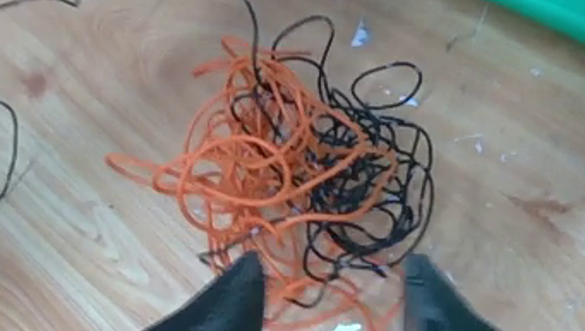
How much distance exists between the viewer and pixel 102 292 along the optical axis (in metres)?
0.332

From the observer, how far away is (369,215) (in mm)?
297

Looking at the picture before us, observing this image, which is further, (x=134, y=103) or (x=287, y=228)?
(x=134, y=103)

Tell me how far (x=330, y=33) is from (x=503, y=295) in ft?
0.477

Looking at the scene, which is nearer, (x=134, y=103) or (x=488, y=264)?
(x=488, y=264)

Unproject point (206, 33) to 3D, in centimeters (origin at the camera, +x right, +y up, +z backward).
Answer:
(-4.1, 6.5, -36.8)

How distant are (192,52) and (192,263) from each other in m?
0.107

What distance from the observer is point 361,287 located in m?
0.291

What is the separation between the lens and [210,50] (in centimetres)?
36.3

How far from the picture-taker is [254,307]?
11.8 centimetres

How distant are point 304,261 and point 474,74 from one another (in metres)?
0.106

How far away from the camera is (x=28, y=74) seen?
400mm

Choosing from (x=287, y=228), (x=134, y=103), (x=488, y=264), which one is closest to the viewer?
(x=488, y=264)

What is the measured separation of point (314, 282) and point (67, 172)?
5.54 inches

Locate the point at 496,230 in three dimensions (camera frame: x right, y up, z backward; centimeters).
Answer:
(8.0, -2.5, -28.0)

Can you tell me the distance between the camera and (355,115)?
0.314 meters

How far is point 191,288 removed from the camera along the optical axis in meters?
0.318

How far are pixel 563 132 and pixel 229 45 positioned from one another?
163 mm

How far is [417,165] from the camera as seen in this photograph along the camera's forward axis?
0.301 meters

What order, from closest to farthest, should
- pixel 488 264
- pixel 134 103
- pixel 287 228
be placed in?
1. pixel 488 264
2. pixel 287 228
3. pixel 134 103

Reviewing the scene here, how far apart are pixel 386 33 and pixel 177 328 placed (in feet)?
0.816

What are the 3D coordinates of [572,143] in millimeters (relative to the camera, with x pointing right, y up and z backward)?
(111, 9, -282)
